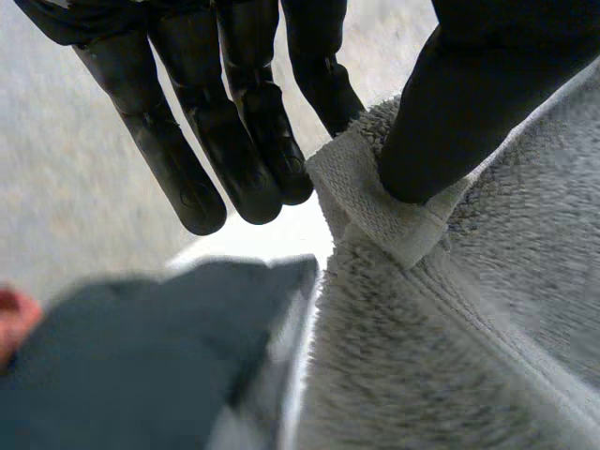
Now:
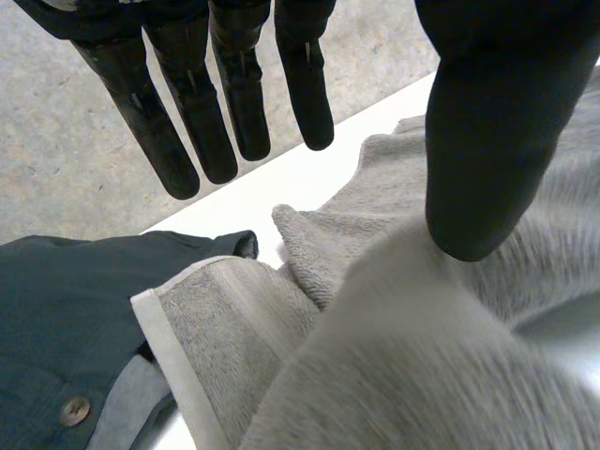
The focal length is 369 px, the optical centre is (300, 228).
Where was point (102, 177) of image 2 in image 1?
[140, 203]
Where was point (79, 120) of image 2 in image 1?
[111, 149]
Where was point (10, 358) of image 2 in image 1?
[100, 421]
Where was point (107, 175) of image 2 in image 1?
[144, 200]
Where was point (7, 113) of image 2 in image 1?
[43, 152]
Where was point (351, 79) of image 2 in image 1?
[375, 68]
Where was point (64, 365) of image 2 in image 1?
[154, 423]
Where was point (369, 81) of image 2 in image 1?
[395, 67]
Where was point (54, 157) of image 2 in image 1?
[92, 188]
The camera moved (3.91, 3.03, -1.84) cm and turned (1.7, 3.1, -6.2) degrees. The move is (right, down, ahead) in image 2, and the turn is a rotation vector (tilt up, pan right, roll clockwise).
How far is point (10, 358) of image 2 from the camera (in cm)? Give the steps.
Match in image 1: (100, 421)
Lens distortion: small
Corrected for the turn = (100, 421) rotated by (-1.7, -3.1, 6.2) degrees = (48, 417)
Parallax in y = 417 - 358 = 59 px
Pixels from centre = 417 - 228 = 189 px
Depth = (focal length × move down - pixels from centre × move ahead) / parallax = (369 × 3.03 - 189 × (-1.84)) / 59 = (1118.07 - (-347.76)) / 59 = 1465.83 / 59 = 24.8 cm
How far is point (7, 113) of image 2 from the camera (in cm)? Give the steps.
Match in image 1: (43, 152)
Lens distortion: small
Corrected for the turn = (43, 152) rotated by (-1.7, -3.1, 6.2) degrees = (24, 131)
Parallax in y = 131 - 113 = 18 px
Pixels from centre = 131 - 228 = -97 px
Depth = (focal length × move down - pixels from centre × move ahead) / parallax = (369 × 3.03 - (-97) × (-1.84)) / 18 = (1118.07 - 178.48) / 18 = 939.59 / 18 = 52.2 cm
